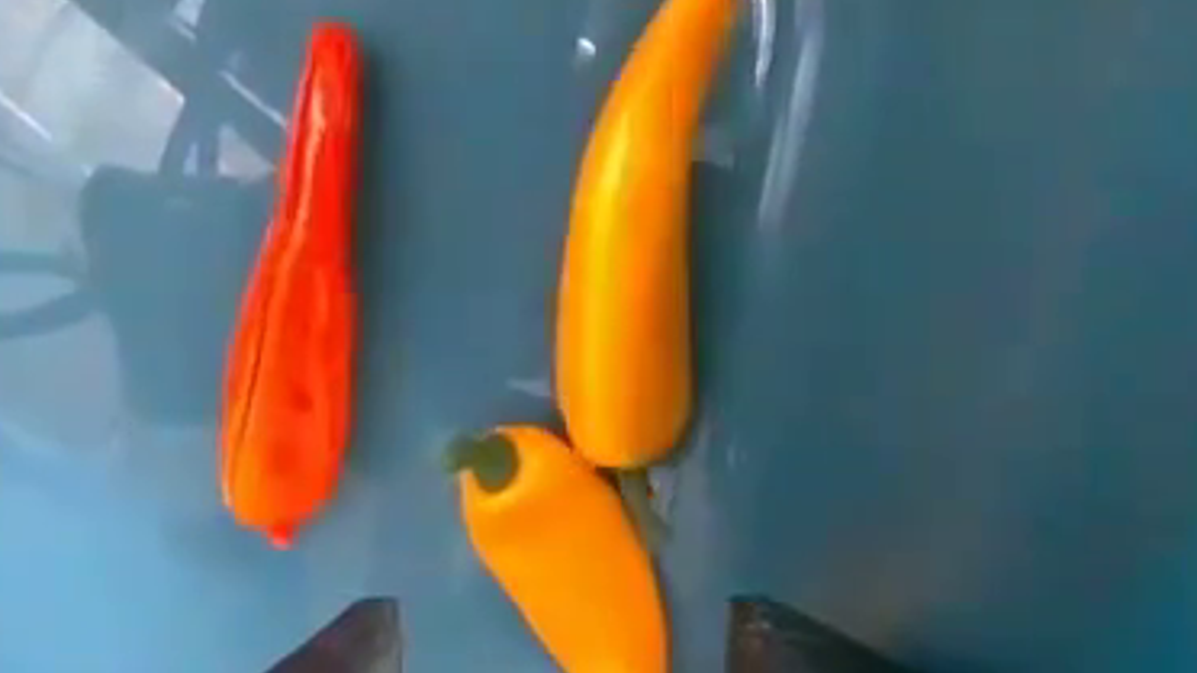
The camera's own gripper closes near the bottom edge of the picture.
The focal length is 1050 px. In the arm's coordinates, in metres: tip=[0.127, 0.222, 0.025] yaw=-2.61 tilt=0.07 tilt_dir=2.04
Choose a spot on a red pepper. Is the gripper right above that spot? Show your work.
Red pepper: at (294, 288)
Where the gripper would land: (573, 575)
Offset right in the picture ≈ -0.031 m
Offset up in the picture ≈ 0.032 m
Picture right, in the arm's axes = (cos(yaw), sin(yaw)) = (cos(-2.61), sin(-2.61)) = (-0.862, -0.507)
Picture up, in the arm's axes = (-sin(yaw), cos(yaw)) = (0.507, -0.862)
Move = offset right * picture right + offset up * picture up = -0.031 * (-0.862, -0.507) + 0.032 * (0.507, -0.862) = (0.043, -0.012) m
Goal = tip + move = (0.127, 0.222) + (0.043, -0.012) = (0.170, 0.210) m
Length of the move = sqrt(0.043^2 + (-0.012)^2) = 0.045 m
Lined up (within 0.02 m)? 0.045 >= 0.02, so no
